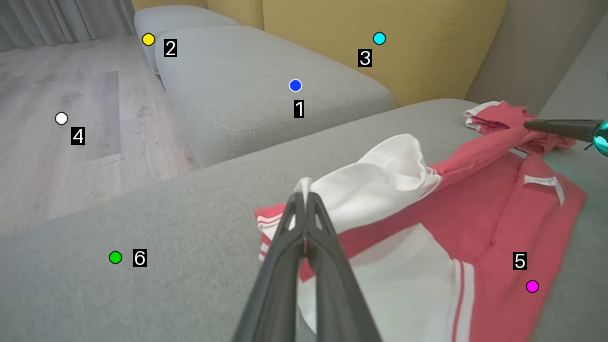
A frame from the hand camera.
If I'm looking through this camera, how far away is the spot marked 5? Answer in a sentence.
The depth is 0.20 m.
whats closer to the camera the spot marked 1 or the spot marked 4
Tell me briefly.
The spot marked 1.
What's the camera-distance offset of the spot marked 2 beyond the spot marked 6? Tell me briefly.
Roughly 1.07 m farther from the camera.
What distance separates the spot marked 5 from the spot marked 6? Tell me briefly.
Close to 0.38 m.
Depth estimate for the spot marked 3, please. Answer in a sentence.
It's roughly 0.72 m from the lens.
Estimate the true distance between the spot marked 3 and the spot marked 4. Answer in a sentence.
The distance is about 1.54 m.
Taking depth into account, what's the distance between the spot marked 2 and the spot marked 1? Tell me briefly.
Looks like 1.24 m.
